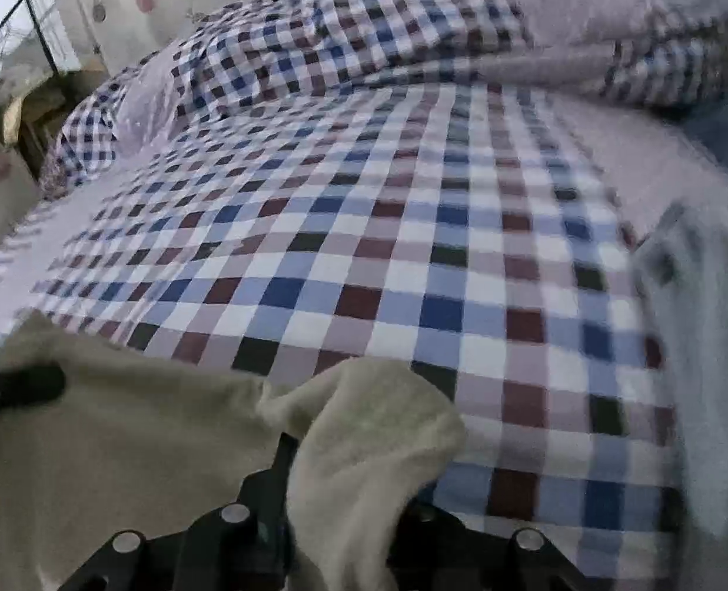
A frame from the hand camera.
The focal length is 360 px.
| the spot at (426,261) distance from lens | 237 mm |
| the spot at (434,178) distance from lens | 308 mm |
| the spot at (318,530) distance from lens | 73 mm |
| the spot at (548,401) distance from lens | 164 mm |
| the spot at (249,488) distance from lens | 84 mm |
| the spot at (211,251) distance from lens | 285 mm |
